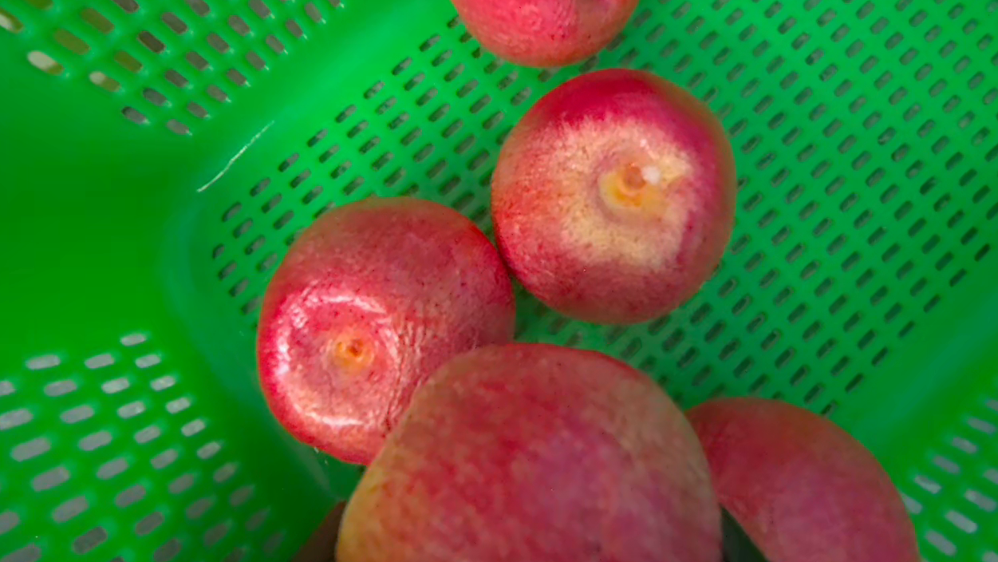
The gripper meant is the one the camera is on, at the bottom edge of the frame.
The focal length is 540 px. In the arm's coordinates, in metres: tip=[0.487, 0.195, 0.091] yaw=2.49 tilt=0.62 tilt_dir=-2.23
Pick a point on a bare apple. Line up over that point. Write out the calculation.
Bare apple: at (528, 454)
Where the gripper would land: (531, 530)
Error right in the picture ≈ -0.002 m
Error up in the picture ≈ 0.019 m
Picture right, in the arm's axes = (cos(yaw), sin(yaw)) = (cos(2.49), sin(2.49)) = (-0.795, 0.606)
Picture up, in the arm's axes = (-sin(yaw), cos(yaw)) = (-0.606, -0.795)
Move = error right · picture right + error up · picture up = -0.002 · (-0.795, 0.606) + 0.019 · (-0.606, -0.795) = (-0.010, -0.016) m
New position = tip + move = (0.487, 0.195) + (-0.010, -0.016) = (0.477, 0.179) m
Distance to move = √((-0.010)² + (-0.016)²) = 0.019 m
Lined up to begin with (within 0.02 m)? 0.019 < 0.02, so yes
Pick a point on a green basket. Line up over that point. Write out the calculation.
Green basket: at (938, 171)
Where the gripper would land: (531, 530)
Error right in the picture ≈ 0.133 m
Error up in the picture ≈ 0.080 m
Picture right, in the arm's axes = (cos(yaw), sin(yaw)) = (cos(2.49), sin(2.49)) = (-0.795, 0.606)
Picture up, in the arm's axes = (-sin(yaw), cos(yaw)) = (-0.606, -0.795)
Move = error right · picture right + error up · picture up = 0.133 · (-0.795, 0.606) + 0.080 · (-0.606, -0.795) = (-0.154, 0.017) m
New position = tip + move = (0.487, 0.195) + (-0.154, 0.017) = (0.333, 0.212) m
Distance to move = √((-0.154)² + 0.017²) = 0.155 m
Lined up to begin with (within 0.02 m)? 0.155 ≥ 0.02, so no
